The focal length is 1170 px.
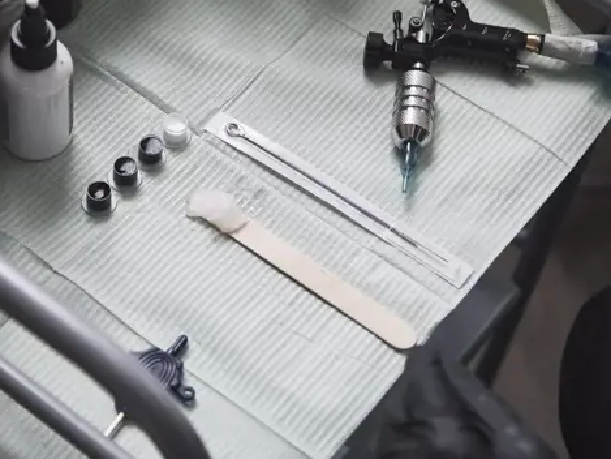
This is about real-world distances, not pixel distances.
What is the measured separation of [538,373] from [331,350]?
71cm

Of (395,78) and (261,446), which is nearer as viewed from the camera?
(261,446)

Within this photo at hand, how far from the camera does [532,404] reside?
1386mm

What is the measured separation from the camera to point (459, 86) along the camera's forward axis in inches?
35.2

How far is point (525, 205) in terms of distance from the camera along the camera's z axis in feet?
2.78

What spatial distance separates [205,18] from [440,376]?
324 mm

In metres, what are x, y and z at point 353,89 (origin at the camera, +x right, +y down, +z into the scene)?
(0.04, -0.11, 0.88)

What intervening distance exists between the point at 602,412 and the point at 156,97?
15.2 inches

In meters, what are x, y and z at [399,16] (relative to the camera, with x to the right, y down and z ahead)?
(0.07, -0.16, 0.90)

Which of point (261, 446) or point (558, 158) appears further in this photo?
point (558, 158)

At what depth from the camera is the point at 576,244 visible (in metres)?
1.50

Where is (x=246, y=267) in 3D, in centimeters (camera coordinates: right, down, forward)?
(-4, 3, 79)

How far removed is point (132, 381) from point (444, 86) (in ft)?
1.49

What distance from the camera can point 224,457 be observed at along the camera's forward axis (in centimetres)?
71

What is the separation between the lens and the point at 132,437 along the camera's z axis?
0.71 m

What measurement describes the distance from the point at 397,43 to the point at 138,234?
0.25 metres

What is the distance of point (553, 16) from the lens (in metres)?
0.95

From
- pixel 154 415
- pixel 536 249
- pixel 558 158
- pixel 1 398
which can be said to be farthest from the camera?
pixel 536 249

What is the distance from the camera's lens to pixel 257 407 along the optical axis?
73 centimetres

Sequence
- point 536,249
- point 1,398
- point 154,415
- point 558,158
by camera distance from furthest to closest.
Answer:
point 536,249 → point 558,158 → point 1,398 → point 154,415

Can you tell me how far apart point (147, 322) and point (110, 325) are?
0.02 metres

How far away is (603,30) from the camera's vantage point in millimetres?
960

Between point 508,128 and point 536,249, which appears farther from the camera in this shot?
point 536,249
